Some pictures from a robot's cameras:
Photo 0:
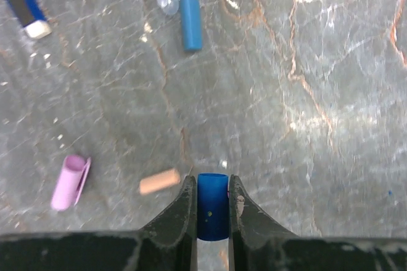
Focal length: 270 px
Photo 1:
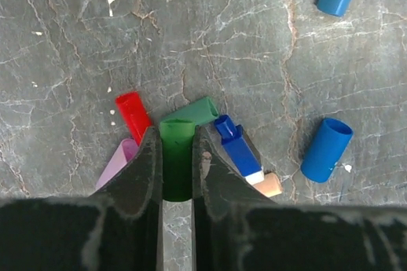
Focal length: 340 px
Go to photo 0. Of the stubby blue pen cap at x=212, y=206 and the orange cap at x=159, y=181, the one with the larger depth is the orange cap.
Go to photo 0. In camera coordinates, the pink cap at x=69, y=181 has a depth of 7.8 in.
